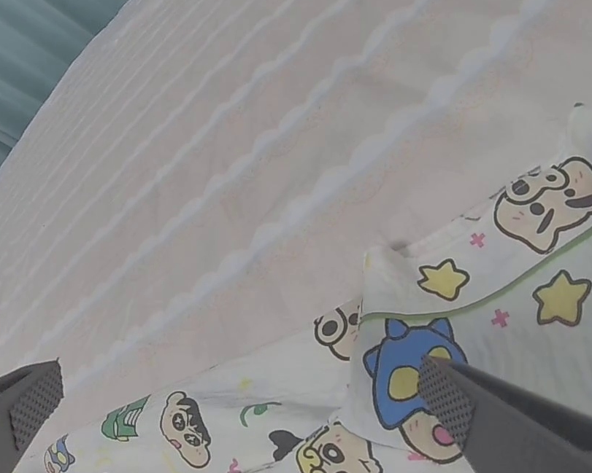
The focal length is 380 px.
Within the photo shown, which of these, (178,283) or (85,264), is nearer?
(178,283)

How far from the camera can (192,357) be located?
24.3cm

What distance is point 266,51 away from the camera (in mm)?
329

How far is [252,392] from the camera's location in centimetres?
20.0

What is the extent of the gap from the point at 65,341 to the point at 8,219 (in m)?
0.60

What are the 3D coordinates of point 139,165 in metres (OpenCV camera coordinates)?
(-0.177, -0.078, 0.397)

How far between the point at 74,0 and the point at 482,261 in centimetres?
154.6

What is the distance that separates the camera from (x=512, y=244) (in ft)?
0.51

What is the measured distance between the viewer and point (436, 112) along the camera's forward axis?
0.673 ft

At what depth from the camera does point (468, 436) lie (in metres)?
0.08

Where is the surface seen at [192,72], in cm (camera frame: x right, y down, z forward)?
(-12.1, -19.6, 41.2)

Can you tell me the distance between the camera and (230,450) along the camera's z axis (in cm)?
18.7

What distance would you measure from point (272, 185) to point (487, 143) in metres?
0.14

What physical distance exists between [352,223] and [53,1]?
149.8 cm

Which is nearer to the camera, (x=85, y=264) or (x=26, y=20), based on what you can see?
(x=85, y=264)

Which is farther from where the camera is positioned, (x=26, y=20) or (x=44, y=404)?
(x=26, y=20)

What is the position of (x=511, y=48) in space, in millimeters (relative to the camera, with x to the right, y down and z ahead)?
(127, -101, 187)

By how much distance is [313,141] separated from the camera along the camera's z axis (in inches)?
9.94

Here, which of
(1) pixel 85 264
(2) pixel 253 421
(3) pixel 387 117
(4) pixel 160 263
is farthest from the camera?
(1) pixel 85 264

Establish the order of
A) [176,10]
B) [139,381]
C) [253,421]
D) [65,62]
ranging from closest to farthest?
[253,421] → [139,381] → [176,10] → [65,62]

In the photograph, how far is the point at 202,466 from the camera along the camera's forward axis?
7.82 inches

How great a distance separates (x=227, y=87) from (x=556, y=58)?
10.94 inches
